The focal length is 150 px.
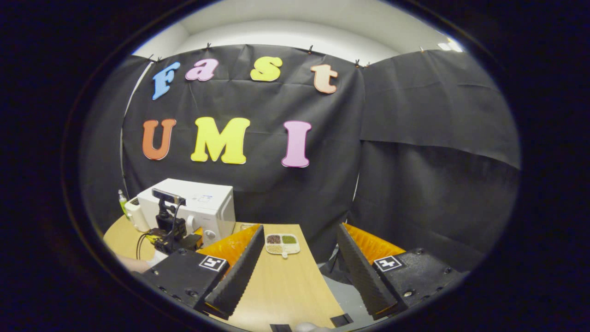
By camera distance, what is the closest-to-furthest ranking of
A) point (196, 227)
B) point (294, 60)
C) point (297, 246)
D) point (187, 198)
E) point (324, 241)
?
point (196, 227)
point (187, 198)
point (297, 246)
point (294, 60)
point (324, 241)

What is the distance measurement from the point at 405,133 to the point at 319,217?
32.66 inches

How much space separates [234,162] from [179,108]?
22.88 inches

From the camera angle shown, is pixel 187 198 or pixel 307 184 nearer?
pixel 187 198

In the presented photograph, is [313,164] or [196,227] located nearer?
[196,227]

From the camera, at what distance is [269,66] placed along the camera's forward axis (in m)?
0.75

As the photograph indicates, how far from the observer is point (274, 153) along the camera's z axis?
2.887ft

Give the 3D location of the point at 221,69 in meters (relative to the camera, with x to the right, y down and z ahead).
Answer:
(-0.504, -0.768, 0.676)

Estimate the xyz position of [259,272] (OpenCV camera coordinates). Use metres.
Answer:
(-0.142, 0.445, 0.421)

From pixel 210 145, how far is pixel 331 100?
2.759 ft

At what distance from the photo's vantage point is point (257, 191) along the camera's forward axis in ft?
2.94

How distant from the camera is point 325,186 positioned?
969 mm

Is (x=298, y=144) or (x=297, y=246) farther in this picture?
(x=298, y=144)

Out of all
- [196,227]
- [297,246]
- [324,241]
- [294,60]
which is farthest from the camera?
[324,241]

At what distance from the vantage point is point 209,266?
2.27 inches

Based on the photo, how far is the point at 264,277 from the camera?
15.68 inches

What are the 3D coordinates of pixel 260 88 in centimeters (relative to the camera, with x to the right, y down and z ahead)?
(-22.9, -58.3, 78.3)

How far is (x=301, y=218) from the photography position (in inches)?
38.62

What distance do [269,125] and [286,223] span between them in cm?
74.8

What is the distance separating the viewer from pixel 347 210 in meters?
1.05

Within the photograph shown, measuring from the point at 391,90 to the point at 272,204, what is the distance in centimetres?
112.3

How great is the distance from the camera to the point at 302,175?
935mm

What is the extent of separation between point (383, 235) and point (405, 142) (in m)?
0.60
